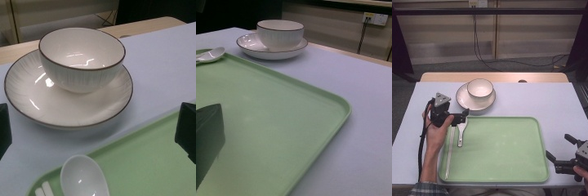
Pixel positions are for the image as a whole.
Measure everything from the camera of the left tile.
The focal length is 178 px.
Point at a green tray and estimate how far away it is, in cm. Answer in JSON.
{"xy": [154, 159], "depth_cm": 20.0}
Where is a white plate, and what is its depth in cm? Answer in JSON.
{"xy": [37, 99], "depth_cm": 25.5}
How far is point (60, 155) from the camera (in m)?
0.203
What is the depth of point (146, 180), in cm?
18.4
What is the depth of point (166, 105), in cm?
26.7
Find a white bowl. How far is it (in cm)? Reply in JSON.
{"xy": [82, 57], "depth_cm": 28.5}
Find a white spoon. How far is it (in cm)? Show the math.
Location: (84, 180)
Edge pixels: (60, 175), (104, 175)
Size in the image = 104 - 60 = 44 px
Physical size: about 4.4 cm
Depth = focal length * physical size / size in the image = 178 * 4.4 / 44 = 17.8 cm
